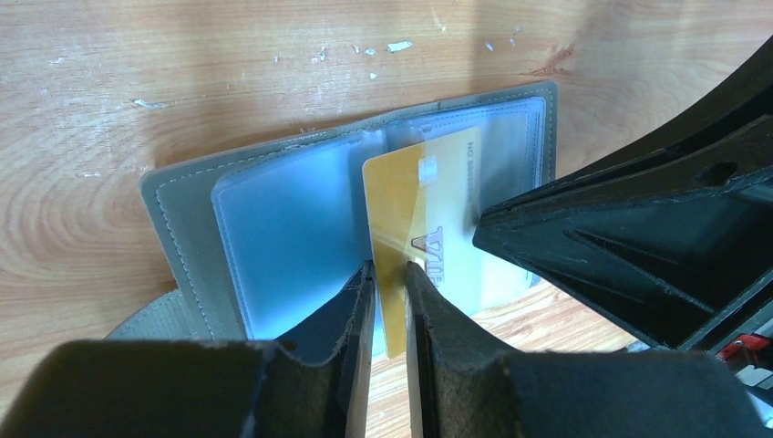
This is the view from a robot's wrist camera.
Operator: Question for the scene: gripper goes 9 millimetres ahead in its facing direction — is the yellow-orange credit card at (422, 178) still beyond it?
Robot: yes
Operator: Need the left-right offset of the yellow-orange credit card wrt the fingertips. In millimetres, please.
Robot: right 12 millimetres
